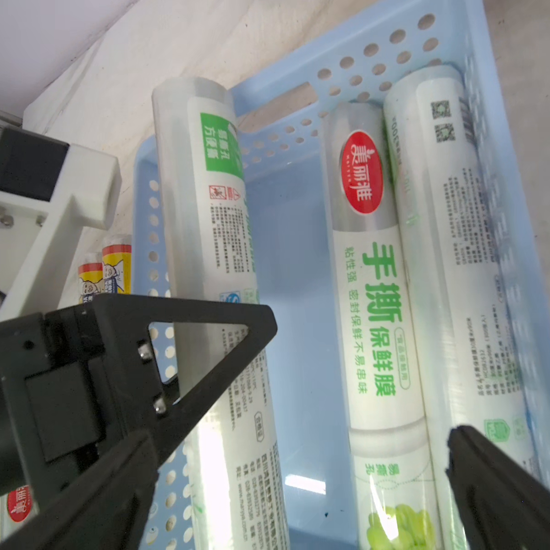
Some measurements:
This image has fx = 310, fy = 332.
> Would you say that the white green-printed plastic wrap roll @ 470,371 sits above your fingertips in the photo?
yes
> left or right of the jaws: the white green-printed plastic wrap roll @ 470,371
right
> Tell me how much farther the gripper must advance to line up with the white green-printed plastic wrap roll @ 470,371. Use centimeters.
5.3
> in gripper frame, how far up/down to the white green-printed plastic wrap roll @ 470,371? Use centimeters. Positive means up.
-2.2
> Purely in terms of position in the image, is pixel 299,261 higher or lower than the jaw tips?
higher
